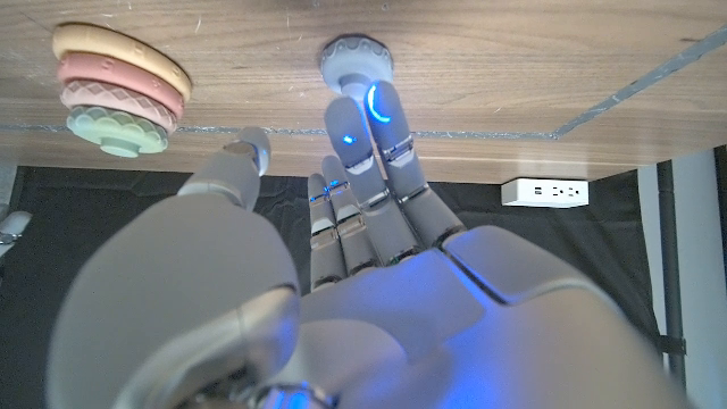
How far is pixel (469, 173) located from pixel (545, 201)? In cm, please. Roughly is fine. 17 centimeters
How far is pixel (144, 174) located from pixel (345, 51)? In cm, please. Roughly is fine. 71 centimeters
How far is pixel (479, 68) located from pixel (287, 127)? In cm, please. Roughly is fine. 24 centimeters
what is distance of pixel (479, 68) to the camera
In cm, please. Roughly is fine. 21 centimeters
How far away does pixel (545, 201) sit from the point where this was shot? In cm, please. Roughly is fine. 52 centimeters
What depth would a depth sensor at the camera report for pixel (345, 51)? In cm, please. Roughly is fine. 19 centimeters
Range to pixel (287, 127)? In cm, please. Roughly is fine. 35 centimeters
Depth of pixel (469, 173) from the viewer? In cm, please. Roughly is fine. 51 centimeters
